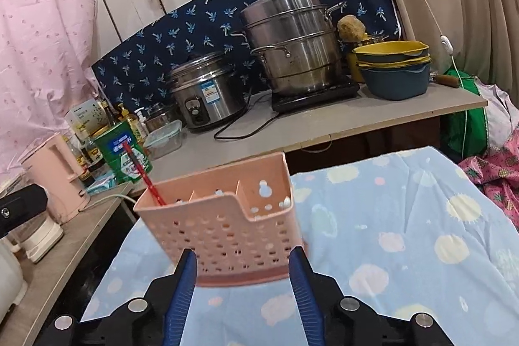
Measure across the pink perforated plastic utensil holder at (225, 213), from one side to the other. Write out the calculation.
Actual size ≈ 15.5 cm
Edges: (206, 170), (233, 285)
Size in pixels = √((233 − 206)² + (285 − 170)²) = 118 px
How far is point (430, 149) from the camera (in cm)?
42.1
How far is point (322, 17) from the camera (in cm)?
60.6
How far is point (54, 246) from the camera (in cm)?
55.3
